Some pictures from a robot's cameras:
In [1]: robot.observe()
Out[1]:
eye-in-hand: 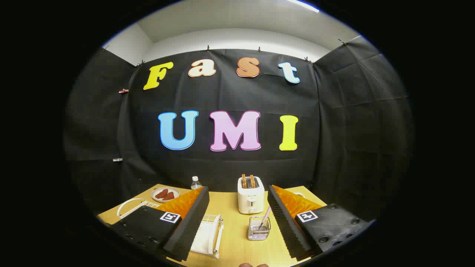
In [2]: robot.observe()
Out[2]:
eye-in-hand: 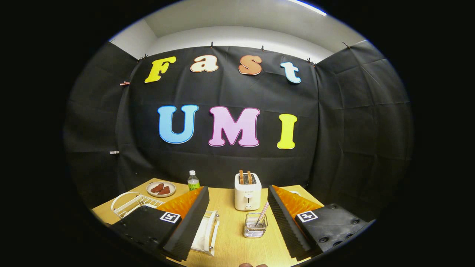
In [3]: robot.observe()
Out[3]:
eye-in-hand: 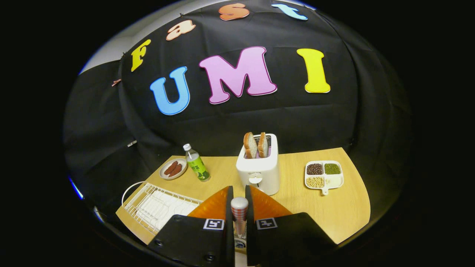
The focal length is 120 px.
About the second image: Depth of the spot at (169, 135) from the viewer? 76.9cm
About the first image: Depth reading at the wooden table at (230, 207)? 55.9cm
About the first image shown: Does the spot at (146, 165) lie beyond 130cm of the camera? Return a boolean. false
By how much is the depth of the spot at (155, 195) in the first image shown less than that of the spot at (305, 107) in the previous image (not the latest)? 37.5cm
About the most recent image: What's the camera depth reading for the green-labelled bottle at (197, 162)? 46.4cm
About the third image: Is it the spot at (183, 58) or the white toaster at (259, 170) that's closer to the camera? the white toaster at (259, 170)
